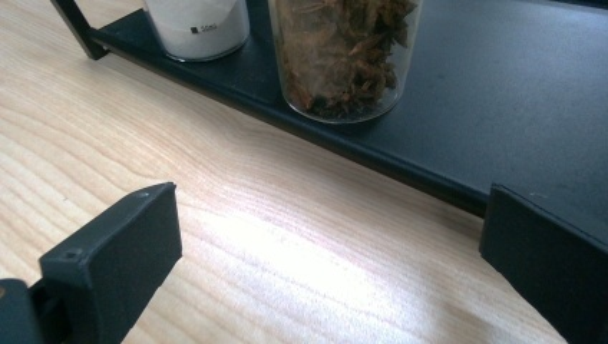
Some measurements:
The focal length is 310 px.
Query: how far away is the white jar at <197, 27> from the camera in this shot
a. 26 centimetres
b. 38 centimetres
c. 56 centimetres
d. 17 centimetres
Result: d. 17 centimetres
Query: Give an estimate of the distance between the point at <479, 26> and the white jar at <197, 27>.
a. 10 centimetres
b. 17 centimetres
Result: b. 17 centimetres
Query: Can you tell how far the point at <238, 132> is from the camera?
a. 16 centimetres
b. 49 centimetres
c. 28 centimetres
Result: a. 16 centimetres
